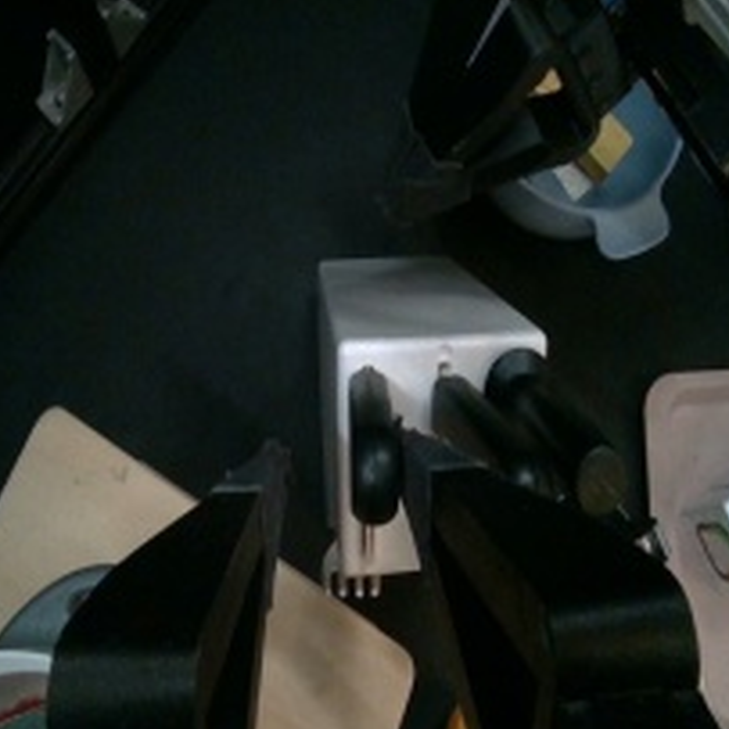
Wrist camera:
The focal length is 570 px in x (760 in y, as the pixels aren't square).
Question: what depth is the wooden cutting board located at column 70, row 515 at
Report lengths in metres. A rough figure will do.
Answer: 0.19 m

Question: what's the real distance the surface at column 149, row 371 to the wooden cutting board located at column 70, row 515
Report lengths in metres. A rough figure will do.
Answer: 0.14 m

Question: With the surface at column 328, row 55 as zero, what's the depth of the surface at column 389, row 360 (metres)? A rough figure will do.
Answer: -0.18 m

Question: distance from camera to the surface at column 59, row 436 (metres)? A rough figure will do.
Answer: 0.19 m

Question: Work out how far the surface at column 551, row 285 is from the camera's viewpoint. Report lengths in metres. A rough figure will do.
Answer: 0.34 m

